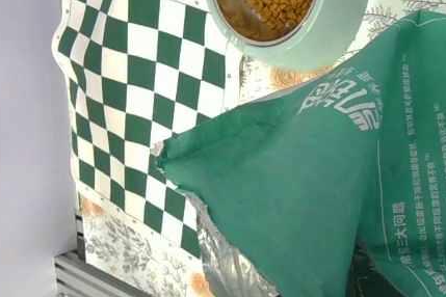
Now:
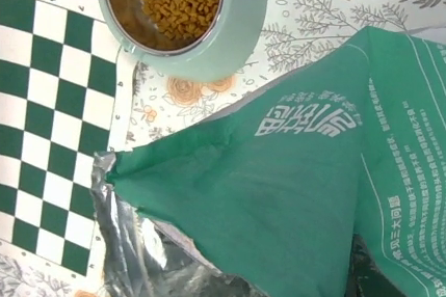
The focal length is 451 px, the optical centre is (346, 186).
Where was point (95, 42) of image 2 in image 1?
[207, 34]
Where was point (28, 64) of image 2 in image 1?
[154, 59]
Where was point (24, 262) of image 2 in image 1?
[152, 240]
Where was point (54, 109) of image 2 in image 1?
[175, 101]
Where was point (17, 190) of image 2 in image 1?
[147, 175]
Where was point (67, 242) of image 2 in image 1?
[184, 226]
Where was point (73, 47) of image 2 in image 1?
[190, 40]
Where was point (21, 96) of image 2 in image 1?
[149, 88]
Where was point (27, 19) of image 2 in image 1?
[153, 16]
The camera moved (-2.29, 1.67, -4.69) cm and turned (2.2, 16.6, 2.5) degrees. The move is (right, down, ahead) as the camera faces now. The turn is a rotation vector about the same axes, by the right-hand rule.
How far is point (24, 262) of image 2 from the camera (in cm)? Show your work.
Same point in image 1: (152, 240)
Lens distortion: too large to triangulate
Depth by eye ≈ 55.8 cm
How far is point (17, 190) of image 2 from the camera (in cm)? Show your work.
Same point in image 1: (147, 175)
Lens distortion: too large to triangulate
Depth by eye ≈ 53.6 cm
